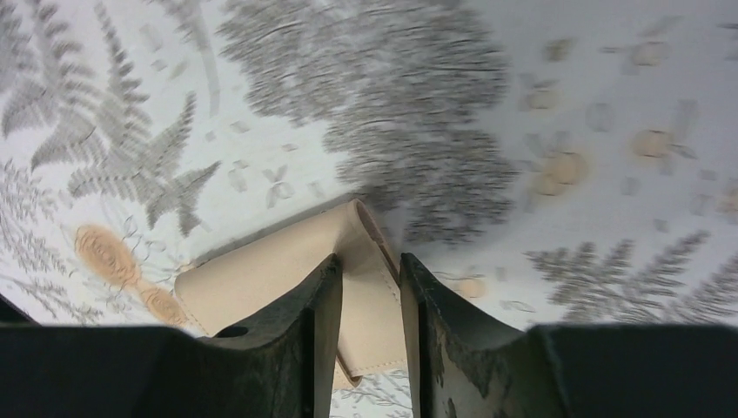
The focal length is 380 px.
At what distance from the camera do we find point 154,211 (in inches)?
6.99

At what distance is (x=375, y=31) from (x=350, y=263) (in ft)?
0.28

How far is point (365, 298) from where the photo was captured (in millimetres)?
157

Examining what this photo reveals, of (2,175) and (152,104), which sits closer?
(152,104)

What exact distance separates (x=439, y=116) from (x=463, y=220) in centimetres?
4.0

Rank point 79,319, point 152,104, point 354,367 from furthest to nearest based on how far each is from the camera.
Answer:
point 79,319 > point 354,367 > point 152,104

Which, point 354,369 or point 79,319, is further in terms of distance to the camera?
point 79,319

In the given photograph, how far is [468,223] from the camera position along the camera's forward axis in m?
0.14

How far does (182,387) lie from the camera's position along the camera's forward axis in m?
0.03

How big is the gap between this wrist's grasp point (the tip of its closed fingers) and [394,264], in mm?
11

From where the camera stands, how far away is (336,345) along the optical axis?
127 mm

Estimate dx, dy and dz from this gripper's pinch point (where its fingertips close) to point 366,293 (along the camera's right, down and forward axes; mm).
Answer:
(-2, 15, 6)

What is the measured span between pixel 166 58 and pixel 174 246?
9.0 cm

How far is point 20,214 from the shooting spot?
205mm

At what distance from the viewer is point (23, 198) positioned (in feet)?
0.65

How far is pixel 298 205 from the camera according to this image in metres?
0.15

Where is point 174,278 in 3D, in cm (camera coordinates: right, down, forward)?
(-10.5, 3.4, 19.8)

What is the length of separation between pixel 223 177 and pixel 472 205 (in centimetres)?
10.2

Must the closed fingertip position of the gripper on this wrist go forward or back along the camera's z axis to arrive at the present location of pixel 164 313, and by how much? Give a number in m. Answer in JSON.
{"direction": "forward", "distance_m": 0.066}

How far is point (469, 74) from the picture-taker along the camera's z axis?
0.12 metres

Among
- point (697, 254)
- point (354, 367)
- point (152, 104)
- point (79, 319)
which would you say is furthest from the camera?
point (79, 319)

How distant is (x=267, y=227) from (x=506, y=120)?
0.347ft

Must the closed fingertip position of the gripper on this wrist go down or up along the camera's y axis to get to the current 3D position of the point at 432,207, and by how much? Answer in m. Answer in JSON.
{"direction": "up", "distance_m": 0.020}

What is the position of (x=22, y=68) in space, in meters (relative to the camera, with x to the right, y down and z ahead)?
(-0.147, -0.061, 0.157)

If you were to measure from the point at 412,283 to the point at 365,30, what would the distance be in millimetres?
79

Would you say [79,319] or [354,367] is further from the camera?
[79,319]

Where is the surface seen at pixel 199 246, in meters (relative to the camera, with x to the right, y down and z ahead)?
(-0.084, 0.016, 0.182)
